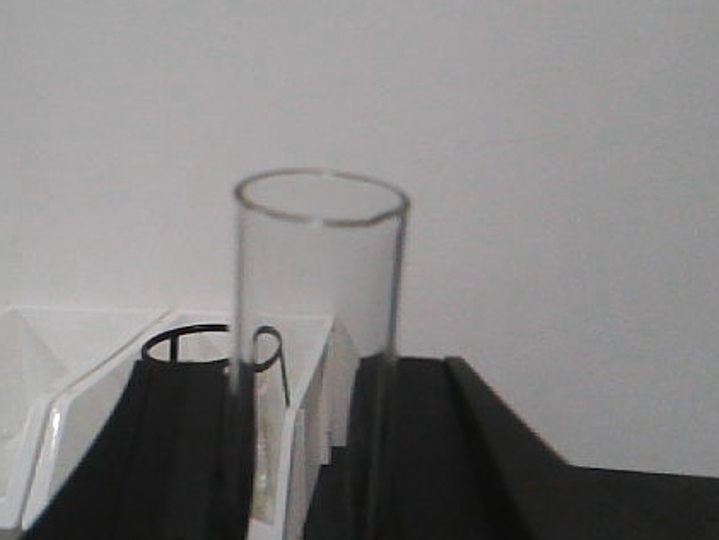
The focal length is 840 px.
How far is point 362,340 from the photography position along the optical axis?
10.9 cm

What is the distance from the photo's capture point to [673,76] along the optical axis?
600mm

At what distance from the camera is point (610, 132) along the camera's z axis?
616 mm

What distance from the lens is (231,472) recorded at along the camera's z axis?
0.09 metres

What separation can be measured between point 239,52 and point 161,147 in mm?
104

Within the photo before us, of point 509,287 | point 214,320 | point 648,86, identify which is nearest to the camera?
point 648,86

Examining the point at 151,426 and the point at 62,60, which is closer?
the point at 151,426

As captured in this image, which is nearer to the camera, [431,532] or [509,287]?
[431,532]

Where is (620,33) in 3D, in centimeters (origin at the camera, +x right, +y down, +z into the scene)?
(18.3, -16.6, 60.0)

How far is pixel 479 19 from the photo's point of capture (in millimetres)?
614

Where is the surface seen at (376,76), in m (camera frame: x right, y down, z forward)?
(0.014, -0.147, 0.636)

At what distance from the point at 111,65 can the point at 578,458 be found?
481mm

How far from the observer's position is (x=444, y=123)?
0.64 metres

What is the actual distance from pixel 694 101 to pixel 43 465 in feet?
1.61

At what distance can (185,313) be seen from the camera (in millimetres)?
710

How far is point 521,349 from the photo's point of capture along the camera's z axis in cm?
66.3

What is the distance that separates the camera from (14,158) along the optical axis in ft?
2.32

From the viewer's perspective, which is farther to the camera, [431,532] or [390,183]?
[390,183]

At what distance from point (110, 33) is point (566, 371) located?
0.45m

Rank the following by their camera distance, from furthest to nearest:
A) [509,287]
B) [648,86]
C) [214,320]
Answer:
[214,320] → [509,287] → [648,86]

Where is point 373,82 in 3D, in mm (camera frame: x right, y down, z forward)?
(11, -142, 637)

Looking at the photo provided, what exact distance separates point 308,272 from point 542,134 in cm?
54.1
